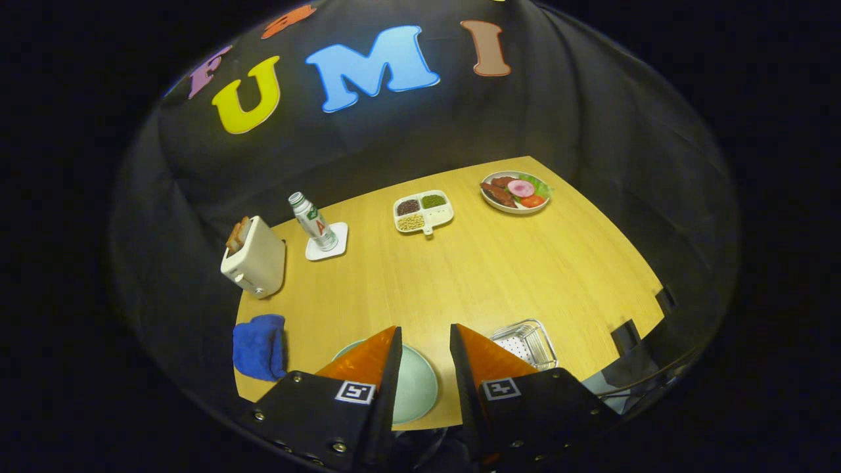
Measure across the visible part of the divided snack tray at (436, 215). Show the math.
True span ≈ 17.0 cm
Edge pixels: (394, 221), (452, 207)
Span in pixels = √((452 - 394)² + (221 - 207)²) = 60 px
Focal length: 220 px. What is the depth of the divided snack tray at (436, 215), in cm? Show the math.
Depth = focal length · true span / span in pixels = 220 · 17.0 / 60 = 62.3 cm
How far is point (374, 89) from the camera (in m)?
0.44
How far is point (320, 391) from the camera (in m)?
0.06
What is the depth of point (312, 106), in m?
0.43
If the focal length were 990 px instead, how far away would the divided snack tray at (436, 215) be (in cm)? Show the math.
Depth = focal length · true span / span in pixels = 990 · 17.0 / 60 = 280.5 cm
